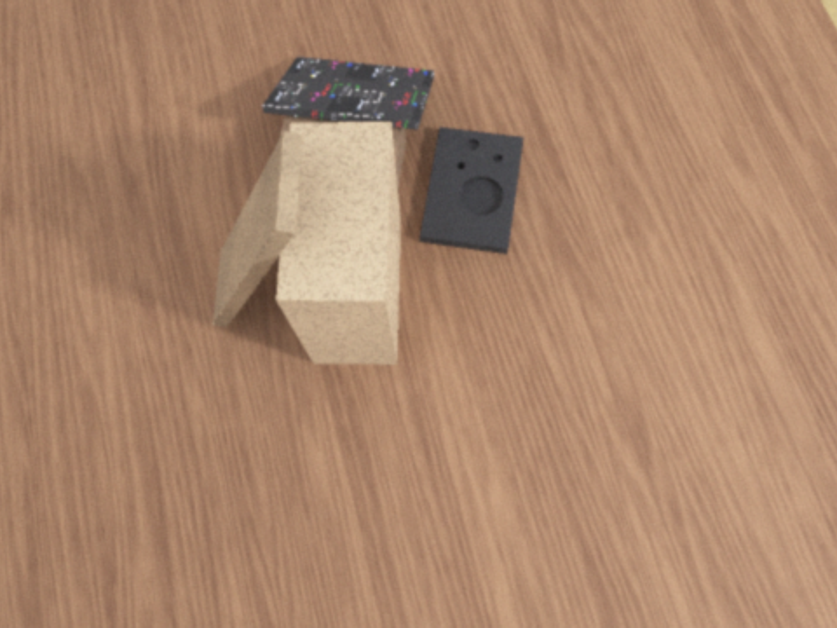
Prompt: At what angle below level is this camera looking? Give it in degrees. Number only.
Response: 71

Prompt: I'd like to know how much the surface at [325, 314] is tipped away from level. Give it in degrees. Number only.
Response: 90

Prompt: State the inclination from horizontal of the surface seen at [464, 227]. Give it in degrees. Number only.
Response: 0

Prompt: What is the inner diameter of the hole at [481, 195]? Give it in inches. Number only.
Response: 1.2

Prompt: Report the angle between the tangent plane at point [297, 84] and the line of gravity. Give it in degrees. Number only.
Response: 59

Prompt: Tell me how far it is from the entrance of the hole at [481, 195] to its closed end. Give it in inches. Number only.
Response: 0.2

